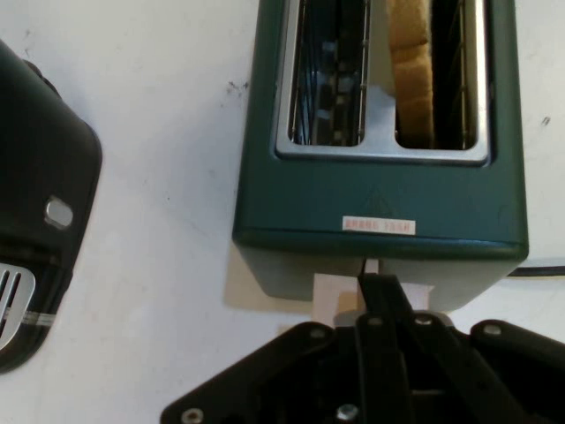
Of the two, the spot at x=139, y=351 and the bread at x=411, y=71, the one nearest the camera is the bread at x=411, y=71.
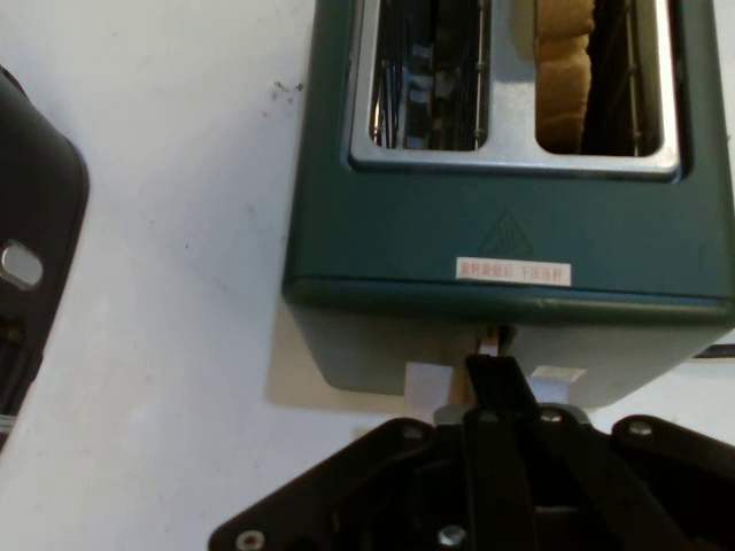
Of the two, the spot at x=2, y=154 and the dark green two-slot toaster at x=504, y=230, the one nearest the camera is the dark green two-slot toaster at x=504, y=230.
